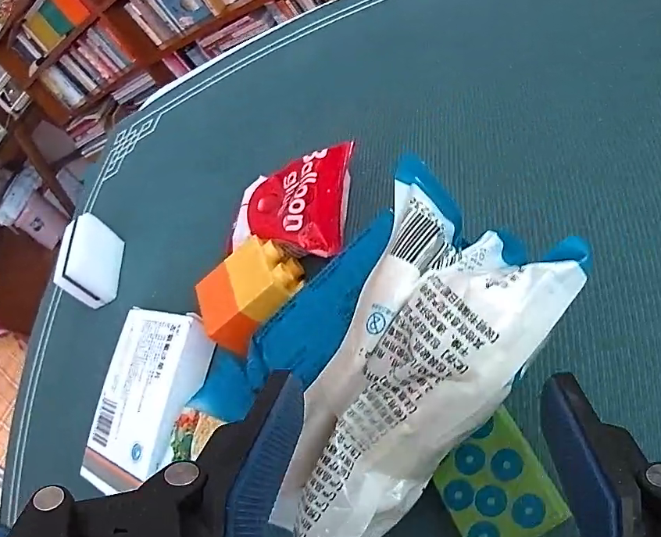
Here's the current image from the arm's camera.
Measured in 3D, the distance from pixel (343,260) to pixel (90,42) is 1789 millimetres.
The distance from the camera to pixel (643,83) is 169 millimetres.
In terms of distance to the camera, between pixel (158,249) and pixel (81,162) the larger belongs to pixel (81,162).
